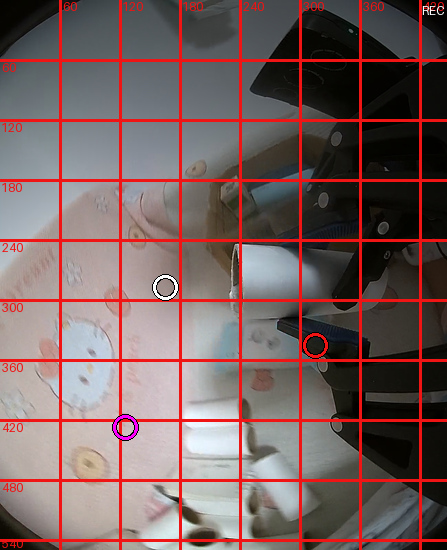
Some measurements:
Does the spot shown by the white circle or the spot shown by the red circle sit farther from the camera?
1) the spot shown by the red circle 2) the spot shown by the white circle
2) the spot shown by the white circle

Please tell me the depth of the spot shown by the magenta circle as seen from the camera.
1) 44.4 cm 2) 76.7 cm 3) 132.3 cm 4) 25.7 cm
4) 25.7 cm

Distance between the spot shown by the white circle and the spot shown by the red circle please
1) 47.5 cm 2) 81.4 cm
1) 47.5 cm

